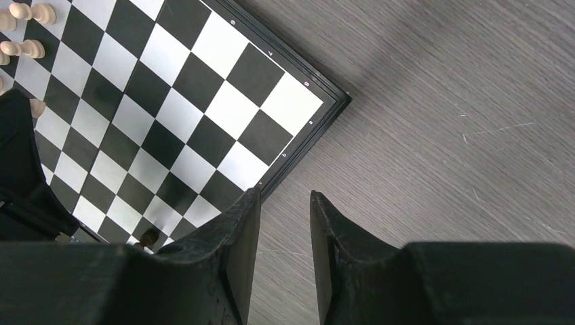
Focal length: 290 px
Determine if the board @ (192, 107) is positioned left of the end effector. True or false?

true

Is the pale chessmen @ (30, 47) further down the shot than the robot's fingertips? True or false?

false

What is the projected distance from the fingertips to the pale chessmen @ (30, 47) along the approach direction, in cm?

around 16.0 cm

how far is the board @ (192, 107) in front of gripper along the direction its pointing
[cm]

around 11.2 cm

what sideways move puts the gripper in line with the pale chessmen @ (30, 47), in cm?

22.6 cm to the left

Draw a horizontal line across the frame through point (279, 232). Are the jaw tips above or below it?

above

